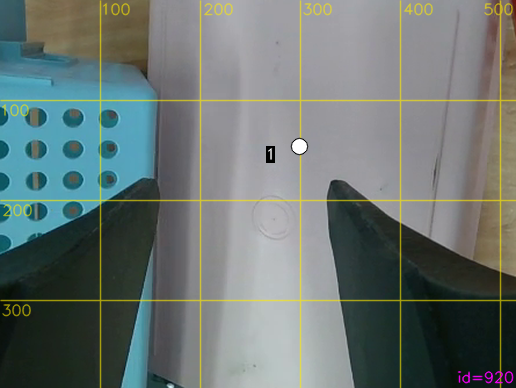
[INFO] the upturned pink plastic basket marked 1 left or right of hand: right
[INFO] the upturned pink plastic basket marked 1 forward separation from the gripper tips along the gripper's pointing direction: 69 millimetres
